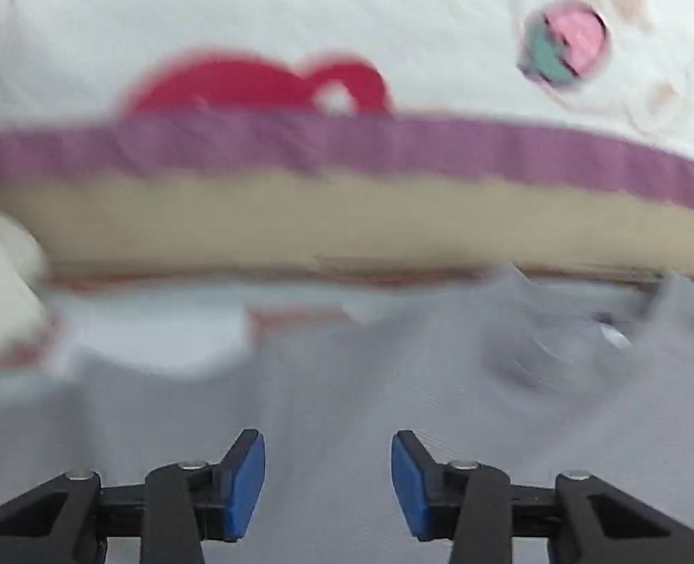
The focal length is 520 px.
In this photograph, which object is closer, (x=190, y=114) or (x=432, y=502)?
(x=432, y=502)

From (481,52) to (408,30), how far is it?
0.06 meters

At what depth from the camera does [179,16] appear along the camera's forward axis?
0.32 metres

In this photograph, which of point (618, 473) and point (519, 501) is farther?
point (618, 473)

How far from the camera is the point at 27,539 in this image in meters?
0.06

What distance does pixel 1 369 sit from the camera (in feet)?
0.88

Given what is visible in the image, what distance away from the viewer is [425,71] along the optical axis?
373 mm

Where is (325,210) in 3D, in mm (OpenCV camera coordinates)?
(-17, -58, 409)

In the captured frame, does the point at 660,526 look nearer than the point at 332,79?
Yes

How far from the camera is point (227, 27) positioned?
328 mm

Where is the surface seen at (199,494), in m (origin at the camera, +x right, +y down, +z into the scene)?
(-0.029, 0.041, 0.091)

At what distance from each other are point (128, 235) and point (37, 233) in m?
0.08

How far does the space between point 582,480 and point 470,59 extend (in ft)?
1.19

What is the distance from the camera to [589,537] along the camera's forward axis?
6.9 centimetres

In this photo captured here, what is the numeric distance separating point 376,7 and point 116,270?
291 mm

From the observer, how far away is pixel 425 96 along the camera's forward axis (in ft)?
1.25

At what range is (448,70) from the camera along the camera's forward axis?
0.38 meters

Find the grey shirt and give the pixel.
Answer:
(489,449)
